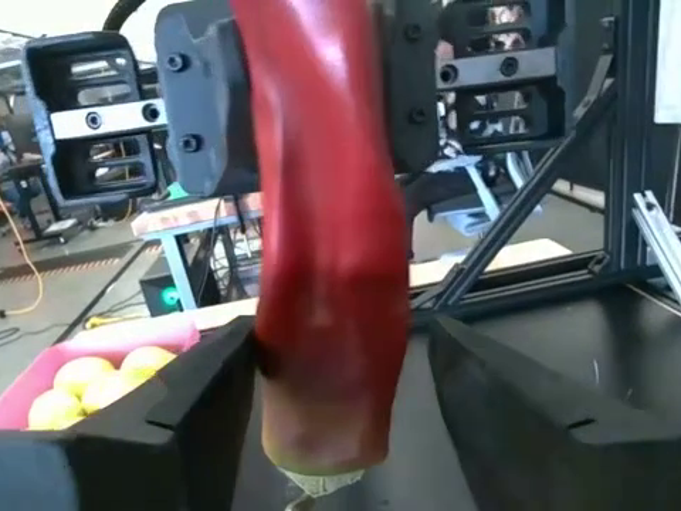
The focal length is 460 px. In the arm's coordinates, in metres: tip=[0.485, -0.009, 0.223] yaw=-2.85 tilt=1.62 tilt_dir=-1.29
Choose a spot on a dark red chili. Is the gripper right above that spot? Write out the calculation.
Dark red chili: at (325, 270)
Where the gripper would land: below the picture
Offset right in the picture ≈ -0.001 m
Offset up in the picture ≈ -0.011 m (as if seen from straight overhead; perspective puts the point's pixel above the landing spot)
Picture right, in the arm's axes = (cos(yaw), sin(yaw)) = (cos(-2.85), sin(-2.85)) = (-0.958, -0.287)
Picture up, in the arm's axes = (-sin(yaw), cos(yaw)) = (0.287, -0.958)
Move = offset right × picture right + offset up × picture up = -0.001 × (-0.958, -0.287) + (-0.011) × (0.287, -0.958) = (-0.002, 0.011) m
Target = tip + move = (0.485, -0.009) + (-0.002, 0.011) = (0.483, 0.002) m
Length of the move = √((-0.002)² + 0.011²) = 0.011 m
Lined up (within 0.02 m)? 0.011 < 0.02, so yes
